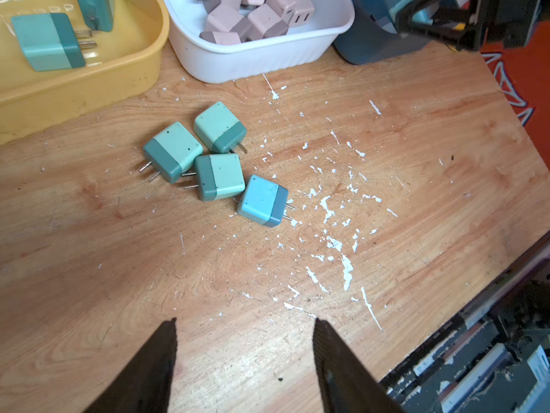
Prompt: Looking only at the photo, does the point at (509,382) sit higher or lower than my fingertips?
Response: The point at (509,382) is lower in the photo.

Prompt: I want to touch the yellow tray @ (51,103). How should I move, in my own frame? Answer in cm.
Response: Should be 15.9 cm to the left, 6.8 cm up and 14.3 cm forward.

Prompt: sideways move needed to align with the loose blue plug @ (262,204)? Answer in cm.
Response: Best guess: 2.1 cm to the right.

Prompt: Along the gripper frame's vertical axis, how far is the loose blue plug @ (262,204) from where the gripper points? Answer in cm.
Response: In gripper coordinates, the vertical correction needed to align with the loose blue plug @ (262,204) is 2.5 cm down.

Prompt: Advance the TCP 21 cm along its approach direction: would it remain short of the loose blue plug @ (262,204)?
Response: No.

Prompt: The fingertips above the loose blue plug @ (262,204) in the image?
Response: No.

